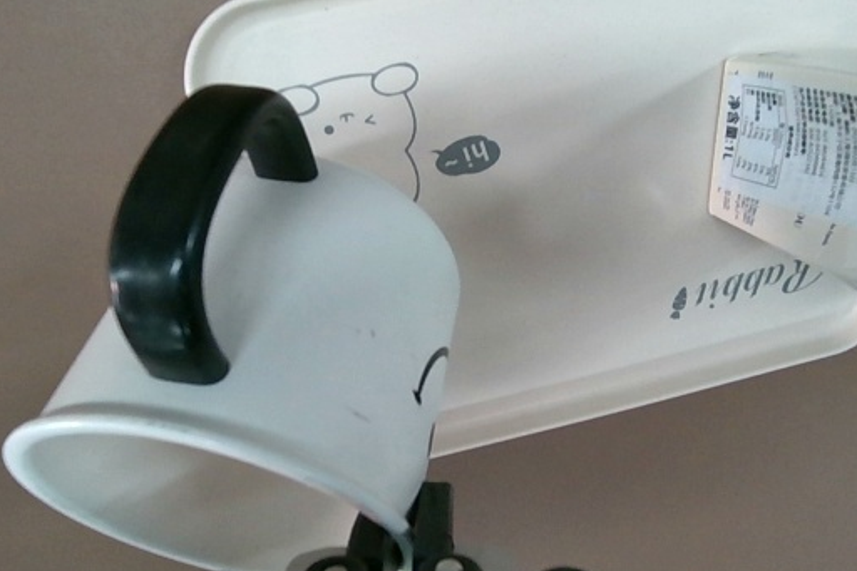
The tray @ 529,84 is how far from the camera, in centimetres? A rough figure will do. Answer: 27 cm
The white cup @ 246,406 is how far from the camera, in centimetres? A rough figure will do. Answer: 11 cm
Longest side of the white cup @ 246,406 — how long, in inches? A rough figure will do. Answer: 4 in
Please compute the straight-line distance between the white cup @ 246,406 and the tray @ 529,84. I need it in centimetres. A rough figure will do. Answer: 20 cm
